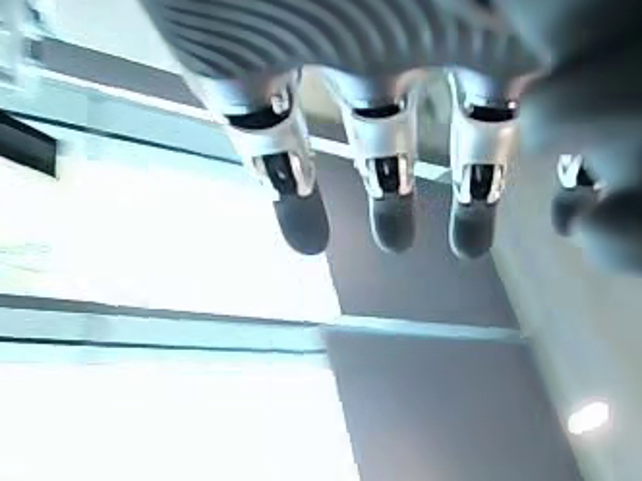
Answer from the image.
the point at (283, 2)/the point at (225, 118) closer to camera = The point at (283, 2).
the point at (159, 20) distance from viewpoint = 9.8 centimetres.
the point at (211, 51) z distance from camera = 9.6 centimetres.
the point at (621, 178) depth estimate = 5.9 centimetres.
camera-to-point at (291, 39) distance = 8.9 centimetres.
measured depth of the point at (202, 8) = 8.9 centimetres.
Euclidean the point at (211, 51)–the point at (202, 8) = 0.8 centimetres.
